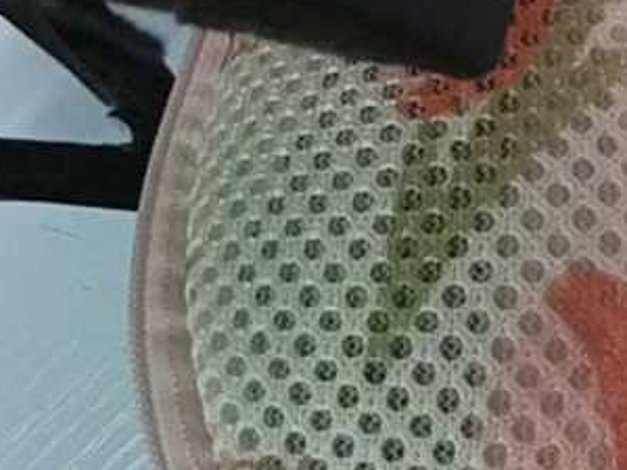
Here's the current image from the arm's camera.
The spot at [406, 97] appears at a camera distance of 8.1 cm.
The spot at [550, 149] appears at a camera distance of 7.5 cm.
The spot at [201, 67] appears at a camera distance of 9.2 cm.
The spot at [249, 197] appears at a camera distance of 8.2 cm.
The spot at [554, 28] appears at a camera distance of 7.9 cm.
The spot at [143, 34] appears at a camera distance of 12.6 cm.
